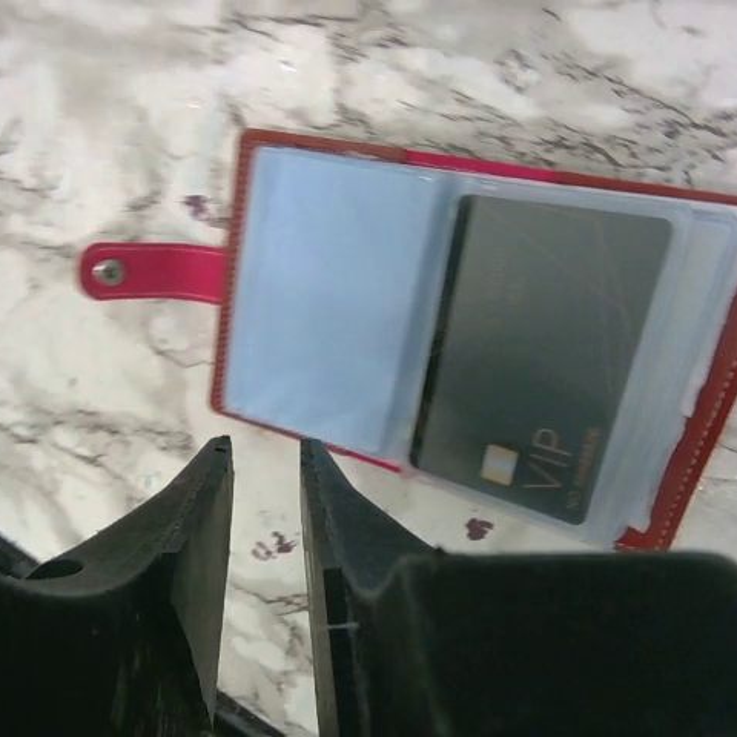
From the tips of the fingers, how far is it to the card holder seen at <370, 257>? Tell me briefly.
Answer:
7.5 cm, roughly.
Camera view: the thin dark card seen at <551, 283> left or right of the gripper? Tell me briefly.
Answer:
Right, no doubt.
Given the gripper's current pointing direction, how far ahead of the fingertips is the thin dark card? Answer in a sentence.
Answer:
I'd say 4.3 cm.
